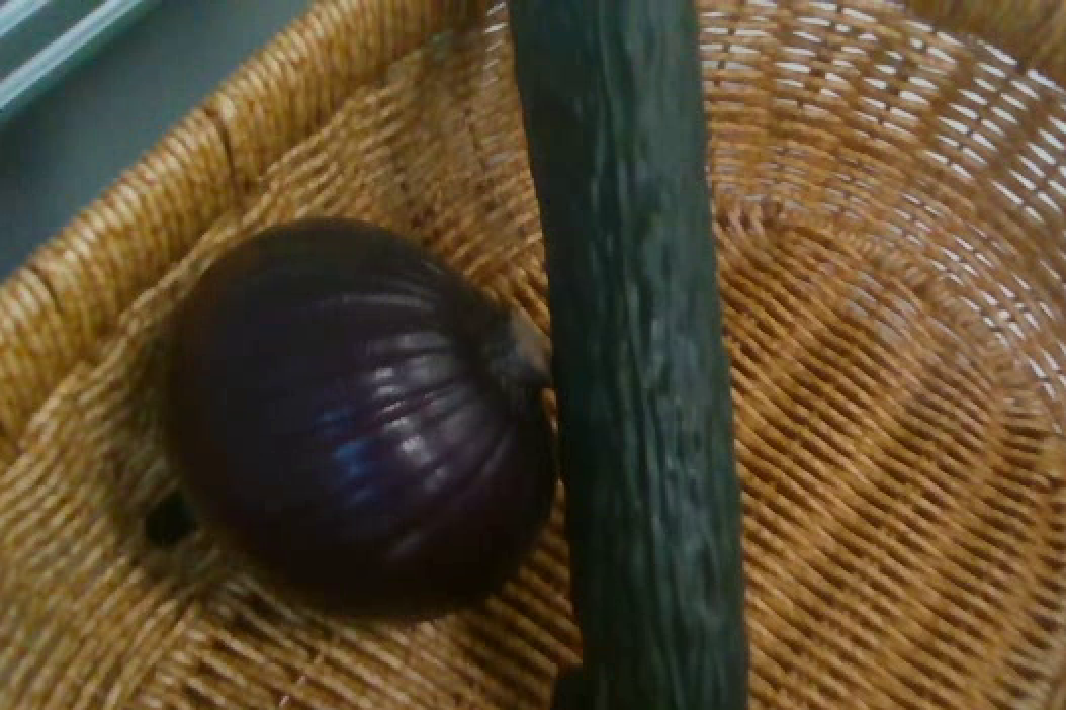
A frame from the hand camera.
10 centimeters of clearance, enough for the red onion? yes
